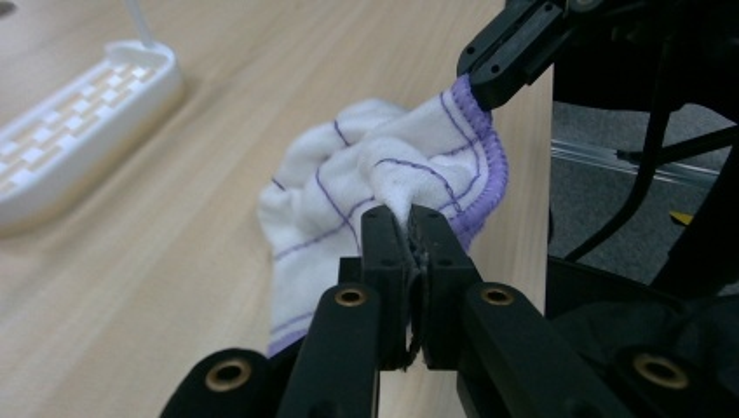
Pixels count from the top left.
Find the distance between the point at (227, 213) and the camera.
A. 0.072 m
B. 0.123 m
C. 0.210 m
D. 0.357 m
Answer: C
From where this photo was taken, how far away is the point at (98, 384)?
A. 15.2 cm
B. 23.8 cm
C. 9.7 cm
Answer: A
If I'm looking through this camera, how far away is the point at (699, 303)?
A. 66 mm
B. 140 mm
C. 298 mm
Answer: C
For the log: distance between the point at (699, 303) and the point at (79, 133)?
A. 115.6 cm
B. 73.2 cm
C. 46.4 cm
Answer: C
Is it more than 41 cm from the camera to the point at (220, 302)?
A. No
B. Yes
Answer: A
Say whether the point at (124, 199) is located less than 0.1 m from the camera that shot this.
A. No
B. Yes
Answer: A
